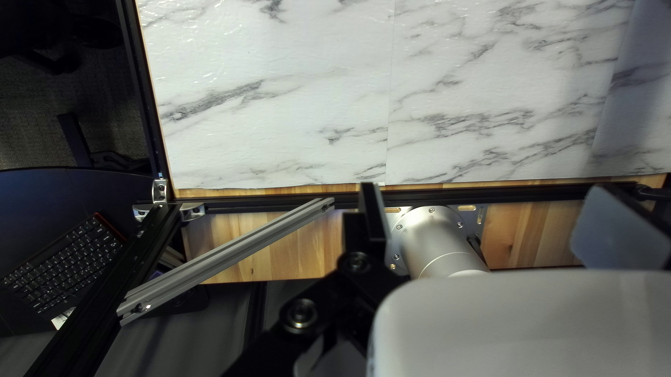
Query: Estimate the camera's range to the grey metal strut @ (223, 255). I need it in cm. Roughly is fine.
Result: 41 cm
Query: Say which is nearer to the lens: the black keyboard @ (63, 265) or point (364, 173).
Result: point (364, 173)
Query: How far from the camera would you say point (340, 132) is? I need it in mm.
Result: 514 mm
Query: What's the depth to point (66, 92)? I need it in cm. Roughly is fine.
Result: 131 cm
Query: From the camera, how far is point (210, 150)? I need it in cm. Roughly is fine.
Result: 51 cm
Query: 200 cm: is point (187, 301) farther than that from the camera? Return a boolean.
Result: false
